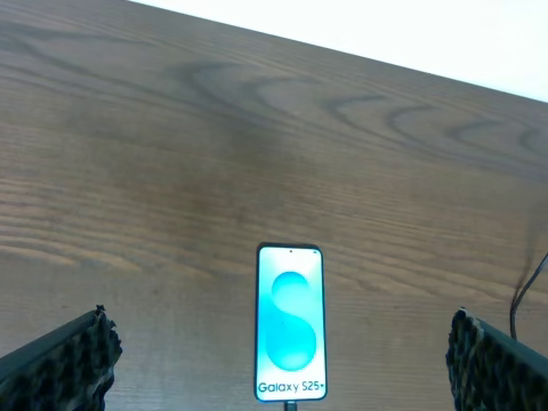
**Along the viewing direction, how far away is the spot at pixel (121, 308) in cm? Tell me briefly.**
It's roughly 37.2 centimetres from the lens.

**Work out how far the spot at pixel (327, 117) is from the camera's viewpoint. Use cm. Tell me briefly.**
Maybe 50.8 centimetres.

**How far is the spot at pixel (66, 30) beyond the spot at pixel (67, 243) as seen from the camera in cm? Tell me briefly.**
My estimate is 8.3 centimetres.

**Say whether the spot at pixel (128, 102) is located less than 30 centimetres from the camera that shot this.**
nope

**What's the depth to the spot at pixel (77, 349) in cm? Tell me briefly.**
It's 8.6 centimetres away.

**In this photo, does the spot at pixel (332, 101) lie less than 40 centimetres from the point the shot was taken from?**
nope

